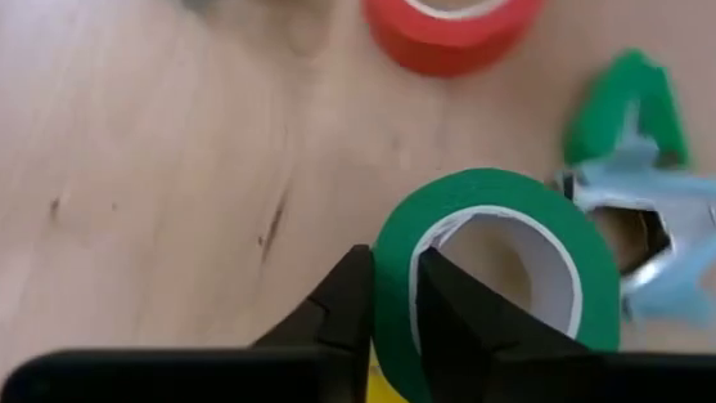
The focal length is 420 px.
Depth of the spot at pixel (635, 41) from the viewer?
5.7in.
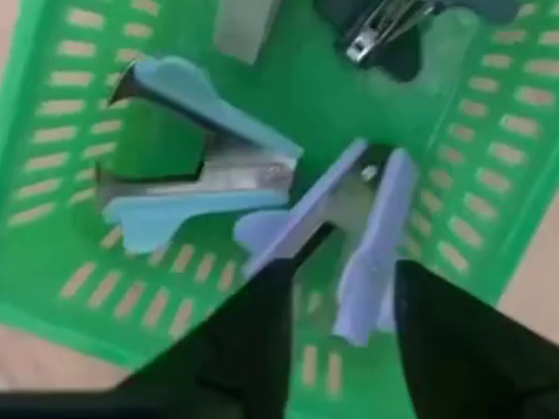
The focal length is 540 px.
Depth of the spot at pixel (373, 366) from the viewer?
5.3in.
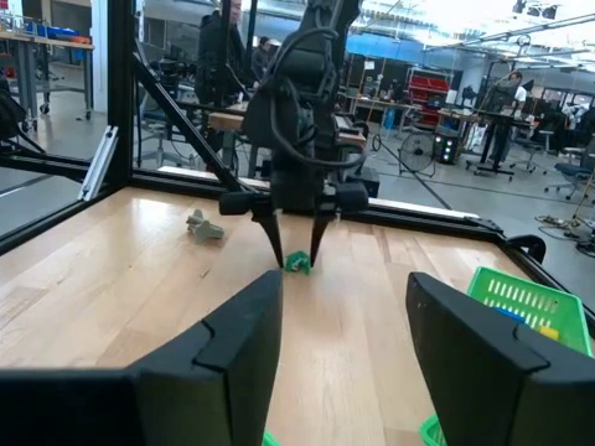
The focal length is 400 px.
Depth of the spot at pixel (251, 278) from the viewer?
19.7in.
